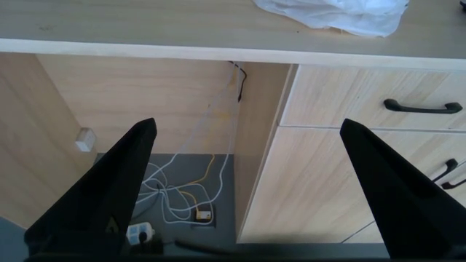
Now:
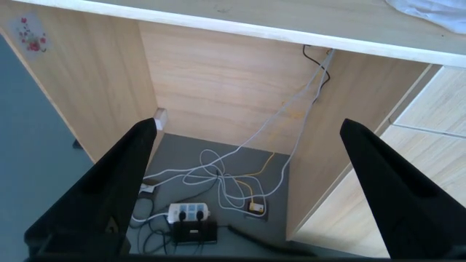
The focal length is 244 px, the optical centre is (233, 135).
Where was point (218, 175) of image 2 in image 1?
[160, 188]
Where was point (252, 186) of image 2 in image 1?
[195, 194]
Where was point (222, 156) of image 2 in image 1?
[161, 167]
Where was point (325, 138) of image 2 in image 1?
[248, 138]
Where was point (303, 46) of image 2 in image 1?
hidden
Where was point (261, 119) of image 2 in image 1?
[194, 124]
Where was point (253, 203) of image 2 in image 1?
[199, 211]
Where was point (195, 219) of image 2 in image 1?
[138, 242]
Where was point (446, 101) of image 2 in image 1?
[317, 98]
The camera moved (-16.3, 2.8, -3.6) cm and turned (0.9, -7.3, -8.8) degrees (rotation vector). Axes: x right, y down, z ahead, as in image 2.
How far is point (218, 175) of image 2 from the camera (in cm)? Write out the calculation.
In image 1: (160, 188)
Lens distortion: small
Without the rotation = (160, 188) rotated by (-0.9, 7.3, 8.8) degrees = (185, 181)
Shift in x = 185 - 218 = -33 px
Pixels from centre = 185 - 233 = -48 px
Depth = (focal length × move right - pixels from centre × move ahead) / shift = (244 × (-16.3) - (-48) × (-3.6)) / (-33) = (-3977.2 - 172.8) / (-33) = -4150 / (-33) = 125.8 cm
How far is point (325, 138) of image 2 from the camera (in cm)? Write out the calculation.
In image 1: (248, 138)
Lens distortion: small
Without the rotation = (248, 138) rotated by (-0.9, 7.3, 8.8) degrees = (279, 147)
Shift in x = 279 - 325 = -46 px
Pixels from centre = 279 - 233 = 46 px
Depth = (focal length × move right - pixels from centre × move ahead) / shift = (244 × (-16.3) - 46 × (-3.6)) / (-46) = (-3977.2 - (-165.6)) / (-46) = -3811.6 / (-46) = 82.9 cm
